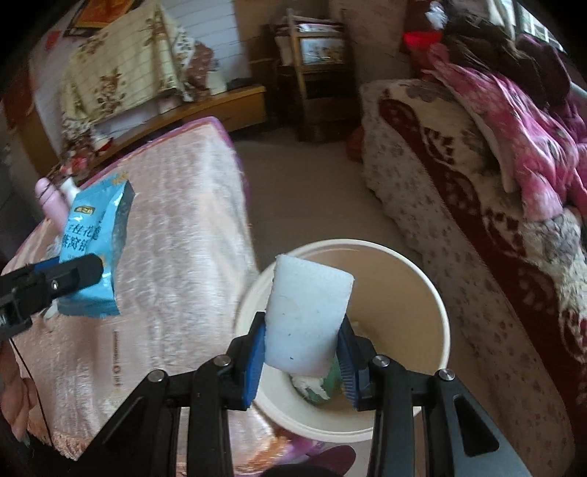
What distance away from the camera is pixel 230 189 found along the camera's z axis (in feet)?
1.57

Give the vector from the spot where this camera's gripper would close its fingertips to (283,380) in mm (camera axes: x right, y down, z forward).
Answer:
(-26, 186, 238)

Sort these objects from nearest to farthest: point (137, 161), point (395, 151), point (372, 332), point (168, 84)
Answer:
point (372, 332), point (137, 161), point (395, 151), point (168, 84)

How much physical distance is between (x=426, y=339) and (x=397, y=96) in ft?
1.93

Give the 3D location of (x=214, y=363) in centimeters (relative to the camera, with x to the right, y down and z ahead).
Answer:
(-3.1, 3.9, 7.4)

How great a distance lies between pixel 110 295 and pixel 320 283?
0.12m

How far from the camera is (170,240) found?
252mm

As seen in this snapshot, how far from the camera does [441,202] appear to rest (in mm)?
444

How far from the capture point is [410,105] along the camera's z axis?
1.396ft

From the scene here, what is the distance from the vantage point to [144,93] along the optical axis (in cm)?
95.0

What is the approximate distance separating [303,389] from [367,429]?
197 mm

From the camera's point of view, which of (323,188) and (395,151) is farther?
(323,188)

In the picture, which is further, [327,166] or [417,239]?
[327,166]

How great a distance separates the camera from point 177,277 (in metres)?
0.21

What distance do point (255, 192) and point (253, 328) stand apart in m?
1.05

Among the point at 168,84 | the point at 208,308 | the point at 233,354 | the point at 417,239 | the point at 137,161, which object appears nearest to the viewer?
the point at 233,354

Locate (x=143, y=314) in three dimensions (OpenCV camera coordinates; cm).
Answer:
(-16.0, 5.8, 19.0)

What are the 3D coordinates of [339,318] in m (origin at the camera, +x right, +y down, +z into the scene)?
(0.020, 0.028, 0.102)

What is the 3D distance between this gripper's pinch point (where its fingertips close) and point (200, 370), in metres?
0.07

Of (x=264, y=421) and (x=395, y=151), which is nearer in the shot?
(x=264, y=421)

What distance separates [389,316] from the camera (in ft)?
1.17

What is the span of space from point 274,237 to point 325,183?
386mm

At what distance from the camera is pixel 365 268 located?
331mm

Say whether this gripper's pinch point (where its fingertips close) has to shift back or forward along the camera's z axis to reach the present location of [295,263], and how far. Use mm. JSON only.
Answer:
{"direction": "back", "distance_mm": 25}

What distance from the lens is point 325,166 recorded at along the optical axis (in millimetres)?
1115

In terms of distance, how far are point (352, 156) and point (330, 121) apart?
29.4 centimetres

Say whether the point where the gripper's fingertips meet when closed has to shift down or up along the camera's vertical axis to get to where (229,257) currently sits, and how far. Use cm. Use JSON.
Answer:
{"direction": "up", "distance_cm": 3.8}
